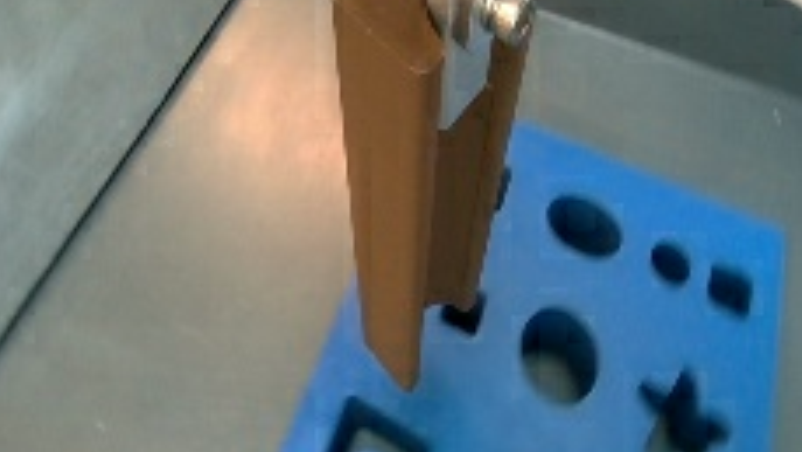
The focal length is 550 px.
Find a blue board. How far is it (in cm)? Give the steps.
Position in the image: (604, 422)
Edge pixels: (321, 363), (771, 391)
Size in pixels = √((771 − 321)² + (391 − 363)²) = 451 px
True size ≈ 24.1 cm
Depth = focal length × true size / size in pixels = 550 × 24.1 / 451 = 29.4 cm
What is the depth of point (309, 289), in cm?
38.5
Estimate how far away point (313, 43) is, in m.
0.489
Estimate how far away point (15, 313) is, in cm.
38.7
